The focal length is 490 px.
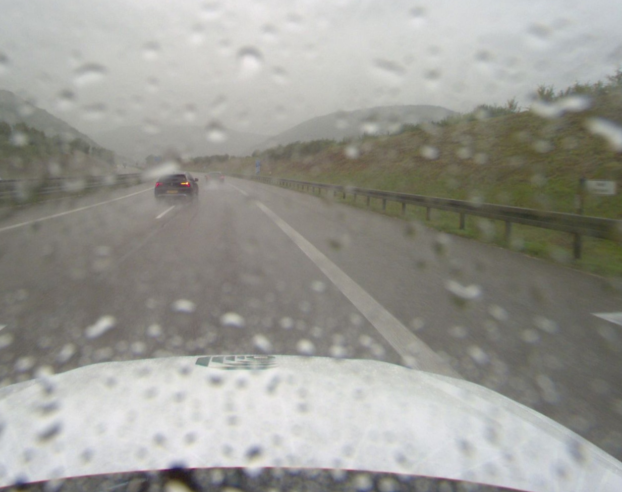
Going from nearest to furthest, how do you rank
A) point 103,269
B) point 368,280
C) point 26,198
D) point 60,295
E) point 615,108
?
1. point 60,295
2. point 368,280
3. point 103,269
4. point 615,108
5. point 26,198

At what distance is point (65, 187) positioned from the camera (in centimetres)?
2866

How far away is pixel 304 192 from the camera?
108 ft

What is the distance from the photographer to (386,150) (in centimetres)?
4191

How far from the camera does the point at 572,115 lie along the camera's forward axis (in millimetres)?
22629

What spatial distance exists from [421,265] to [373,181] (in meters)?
25.2

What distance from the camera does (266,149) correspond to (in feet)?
248

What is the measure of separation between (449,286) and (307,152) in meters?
70.8

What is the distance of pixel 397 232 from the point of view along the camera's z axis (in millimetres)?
11971

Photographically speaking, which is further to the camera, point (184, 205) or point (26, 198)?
point (26, 198)

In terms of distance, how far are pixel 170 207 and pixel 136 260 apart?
13.5 m

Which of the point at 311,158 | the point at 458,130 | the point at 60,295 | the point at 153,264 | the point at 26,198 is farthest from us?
the point at 311,158

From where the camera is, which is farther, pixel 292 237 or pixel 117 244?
pixel 292 237

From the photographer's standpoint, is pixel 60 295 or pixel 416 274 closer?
pixel 60 295

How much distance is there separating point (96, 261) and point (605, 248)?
10.5 m

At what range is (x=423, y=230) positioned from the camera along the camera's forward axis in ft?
39.8

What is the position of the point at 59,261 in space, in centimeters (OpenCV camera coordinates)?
(-436, 30, 796)

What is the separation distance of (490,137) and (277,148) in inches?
2024

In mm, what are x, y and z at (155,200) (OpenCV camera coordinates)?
(-7021, -1974, 20931)

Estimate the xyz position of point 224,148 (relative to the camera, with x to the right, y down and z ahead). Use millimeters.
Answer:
(-13949, -14972, 74458)

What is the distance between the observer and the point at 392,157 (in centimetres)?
3670

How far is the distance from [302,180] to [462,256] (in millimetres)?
45648

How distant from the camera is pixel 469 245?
10133 mm
